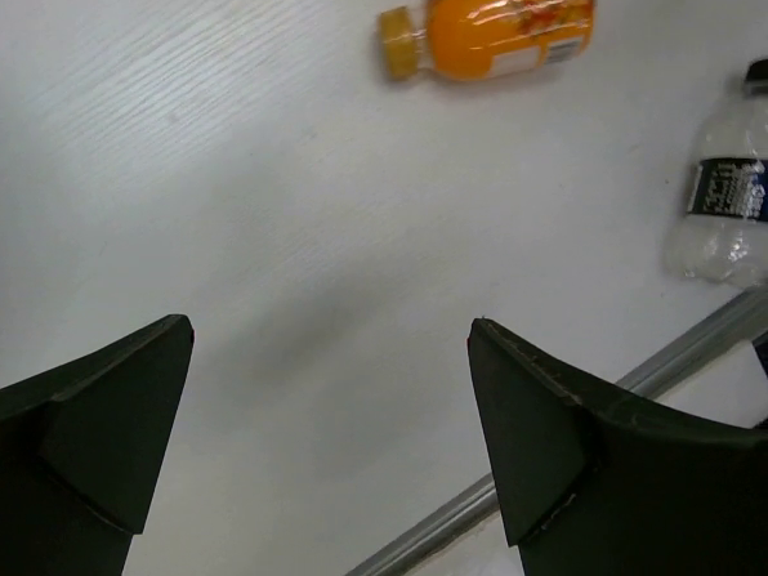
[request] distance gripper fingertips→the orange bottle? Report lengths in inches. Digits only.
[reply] 8.6
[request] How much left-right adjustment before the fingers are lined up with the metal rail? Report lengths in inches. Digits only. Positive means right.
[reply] 12.9
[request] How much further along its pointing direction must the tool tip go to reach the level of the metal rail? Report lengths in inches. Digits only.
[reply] 5.9
